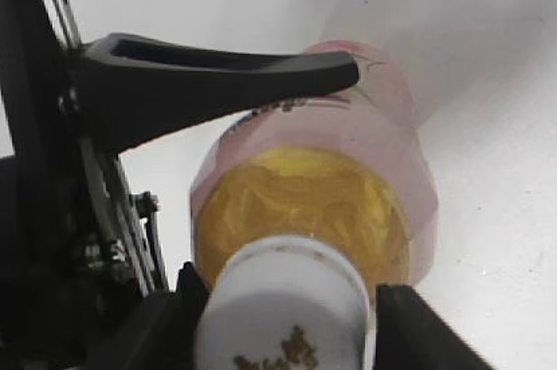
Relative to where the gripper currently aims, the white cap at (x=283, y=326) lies 0.001 m right and 0.007 m up.
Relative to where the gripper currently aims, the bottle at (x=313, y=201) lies 0.009 m right and 0.009 m up.
